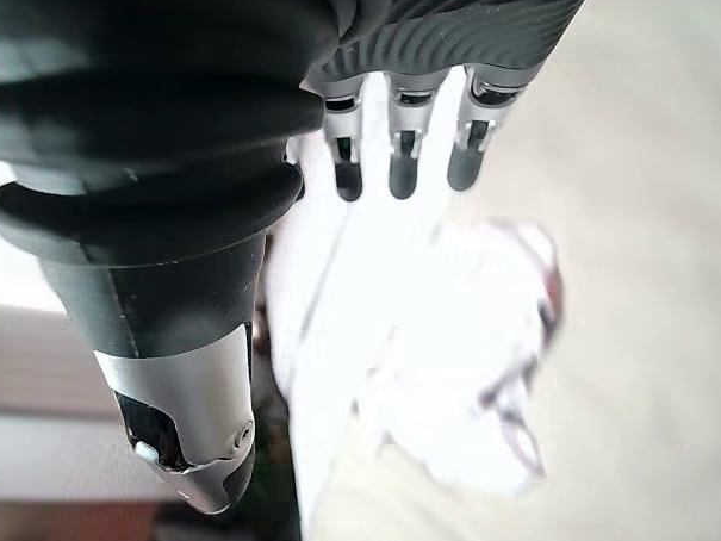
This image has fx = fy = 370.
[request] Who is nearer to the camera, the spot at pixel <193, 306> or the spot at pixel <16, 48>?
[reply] the spot at pixel <16, 48>
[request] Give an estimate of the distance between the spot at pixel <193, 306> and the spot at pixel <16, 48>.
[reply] 41 millimeters
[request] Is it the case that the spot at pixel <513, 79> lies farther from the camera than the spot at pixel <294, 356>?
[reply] no
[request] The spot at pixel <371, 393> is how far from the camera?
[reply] 627 millimeters
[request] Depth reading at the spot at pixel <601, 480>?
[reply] 358 millimeters
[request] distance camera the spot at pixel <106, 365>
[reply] 73 millimeters
